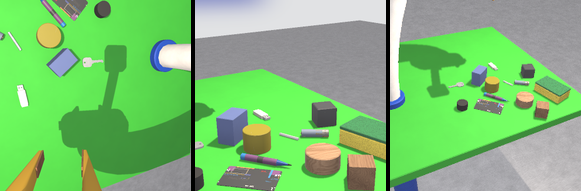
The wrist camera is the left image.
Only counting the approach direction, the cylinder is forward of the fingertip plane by twenty-three centimetres.
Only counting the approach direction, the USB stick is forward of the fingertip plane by twenty-three centimetres.
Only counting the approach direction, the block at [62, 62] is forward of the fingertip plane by twenty-two centimetres.
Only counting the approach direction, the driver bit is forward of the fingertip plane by twenty-four centimetres.
